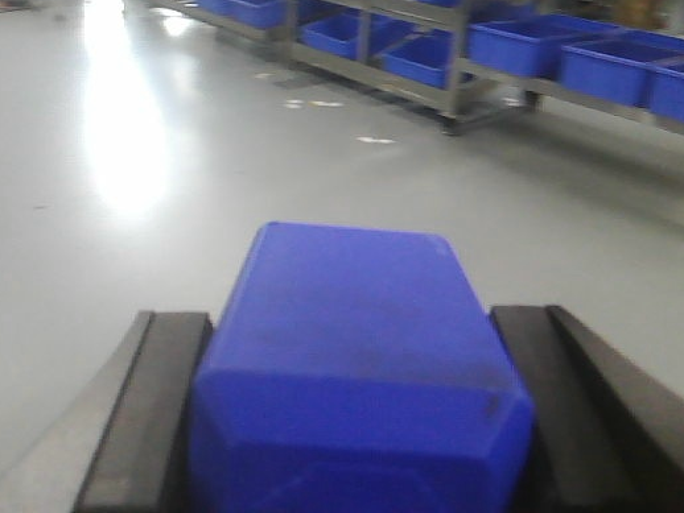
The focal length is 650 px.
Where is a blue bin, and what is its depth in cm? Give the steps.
Location: (357, 387)
Opposite edges: (198, 367), (514, 367)
Span in the image = 514 - 198 = 316 px
Physical span: about 4.3 cm
Depth = focal length * physical span / span in the image = 650 * 4.3 / 316 = 8.8 cm
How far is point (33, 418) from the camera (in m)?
1.499
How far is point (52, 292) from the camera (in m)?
1.927
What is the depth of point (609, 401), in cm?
8.9
